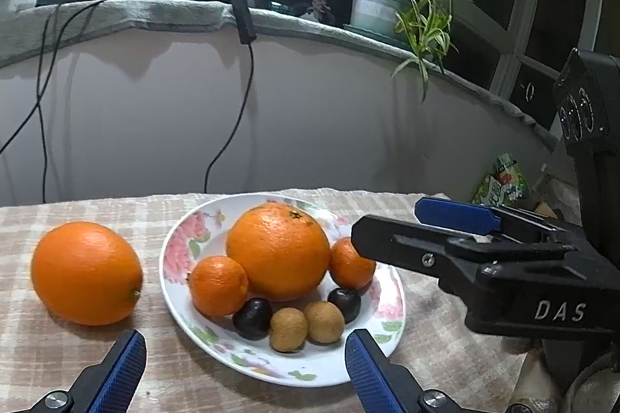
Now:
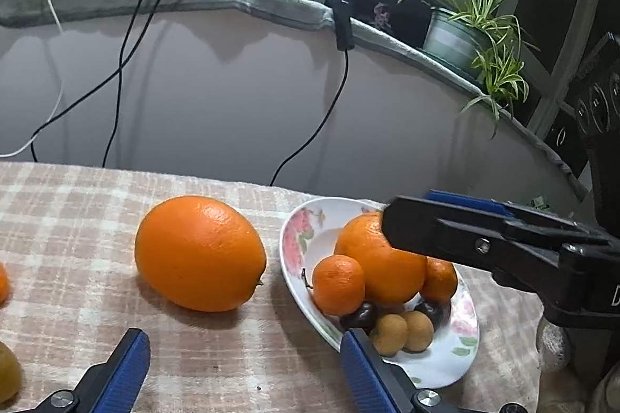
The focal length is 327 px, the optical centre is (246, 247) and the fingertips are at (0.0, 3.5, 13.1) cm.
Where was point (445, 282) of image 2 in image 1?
[356, 265]
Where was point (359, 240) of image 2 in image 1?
[241, 236]
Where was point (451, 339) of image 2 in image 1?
[372, 325]
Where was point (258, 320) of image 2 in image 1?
[151, 328]
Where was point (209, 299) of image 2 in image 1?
[91, 314]
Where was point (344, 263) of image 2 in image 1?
[215, 264]
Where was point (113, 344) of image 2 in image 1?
[28, 361]
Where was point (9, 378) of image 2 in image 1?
out of view
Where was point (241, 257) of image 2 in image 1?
[117, 272]
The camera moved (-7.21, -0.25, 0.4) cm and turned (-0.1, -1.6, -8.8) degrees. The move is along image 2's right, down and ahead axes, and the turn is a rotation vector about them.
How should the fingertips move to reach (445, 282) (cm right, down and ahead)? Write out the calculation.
Same point in image 1: (356, 265)
Lens distortion: too large to triangulate
Estimated depth ≈ 21.6 cm
Right of the camera ≈ 15.2 cm
Down from the camera ≈ 2.6 cm
From the fingertips = (right, down, depth) - fingertips = (15.2, 2.6, 21.6) - (0.0, 3.5, 13.1) = (15.2, -0.9, 8.5) cm
Between the fingers? no
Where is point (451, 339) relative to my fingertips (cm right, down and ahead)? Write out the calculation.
Same point in image 1: (372, 325)
Lens distortion: too large to triangulate
Estimated depth ≈ 20.6 cm
Right of the camera ≈ 15.6 cm
Down from the camera ≈ 7.0 cm
From the fingertips = (right, down, depth) - fingertips = (15.6, 7.0, 20.6) - (0.0, 3.5, 13.1) = (15.6, 3.5, 7.5) cm
Between the fingers? no
